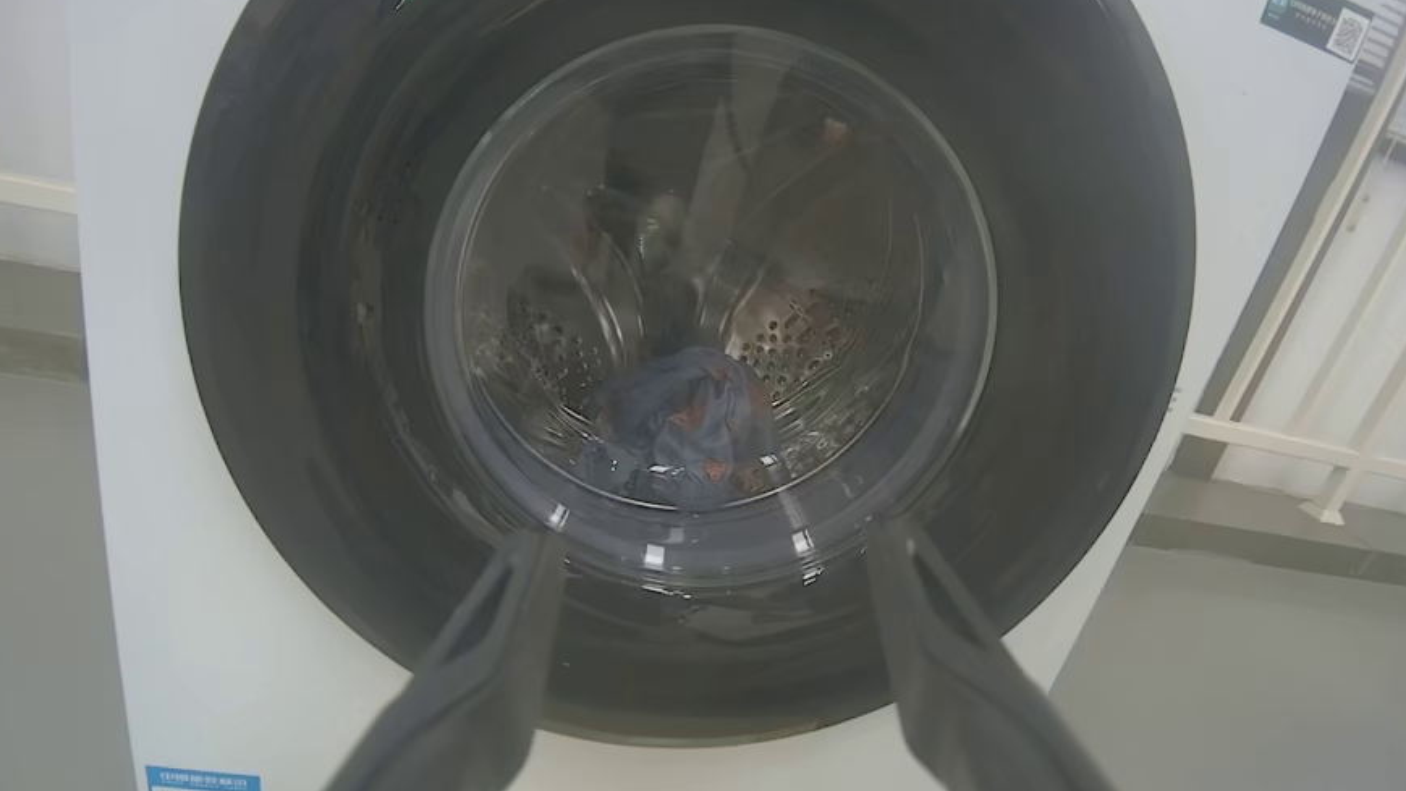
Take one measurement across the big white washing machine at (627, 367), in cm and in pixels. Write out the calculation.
True size ≈ 57.6 cm
Opposite edges: (89, 367), (1211, 367)
Size in the image = 1211 - 89 = 1122 px
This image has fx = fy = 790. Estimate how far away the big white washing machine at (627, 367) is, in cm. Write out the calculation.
Depth = focal length × true size / size in the image = 790 × 57.6 / 1122 = 40.6 cm
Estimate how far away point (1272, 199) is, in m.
0.414
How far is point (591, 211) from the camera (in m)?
0.402
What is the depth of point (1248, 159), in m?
0.401
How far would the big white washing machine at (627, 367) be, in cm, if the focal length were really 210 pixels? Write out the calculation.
Depth = focal length × true size / size in the image = 210 × 57.6 / 1122 = 10.8 cm
